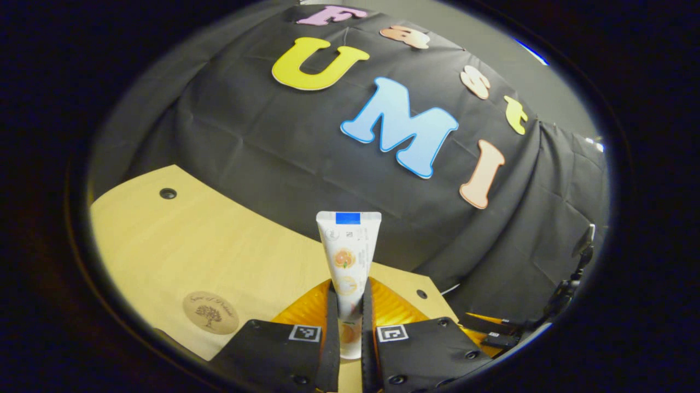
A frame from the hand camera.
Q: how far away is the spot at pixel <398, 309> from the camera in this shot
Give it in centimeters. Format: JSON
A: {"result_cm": 8.5}
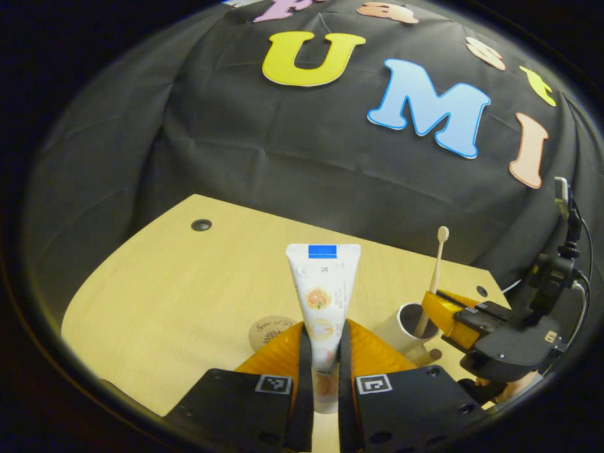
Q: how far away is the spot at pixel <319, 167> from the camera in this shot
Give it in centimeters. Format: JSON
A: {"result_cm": 69.3}
